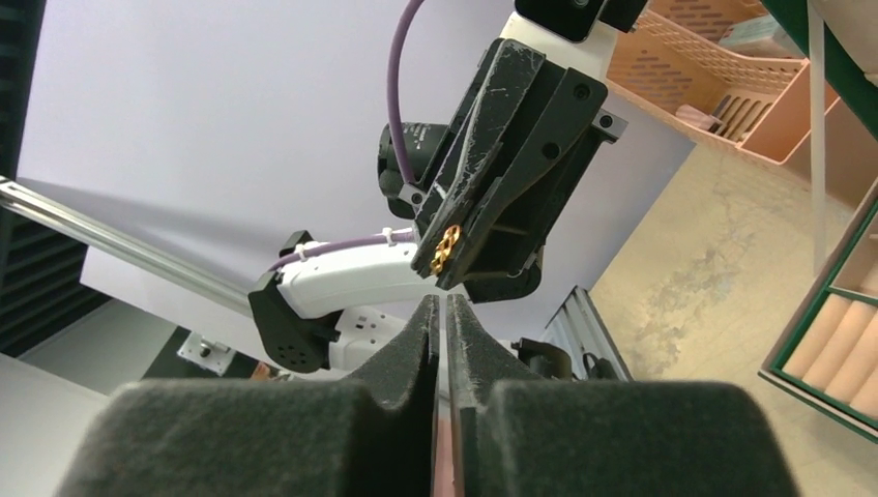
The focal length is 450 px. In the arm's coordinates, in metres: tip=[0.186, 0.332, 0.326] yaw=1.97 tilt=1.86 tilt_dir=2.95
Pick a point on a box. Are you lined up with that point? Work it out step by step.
Box: pixel (843, 284)
Going straight down, the gripper lands: below the picture
Error right in the picture: about 0.091 m
Error up in the picture: about 0.143 m
Picture right, in the arm's axes = (cos(yaw), sin(yaw)) = (cos(1.97), sin(1.97)) = (-0.389, 0.921)
Picture up, in the arm's axes = (-sin(yaw), cos(yaw)) = (-0.921, -0.389)
Move = error right * picture right + error up * picture up = 0.091 * (-0.389, 0.921) + 0.143 * (-0.921, -0.389) = (-0.167, 0.028) m
New position = tip + move = (0.186, 0.332) + (-0.167, 0.028) = (0.019, 0.360) m
Distance to move = sqrt((-0.167)^2 + 0.028^2) = 0.169 m
Lined up (within 0.02 m)? 0.169 >= 0.02, so no
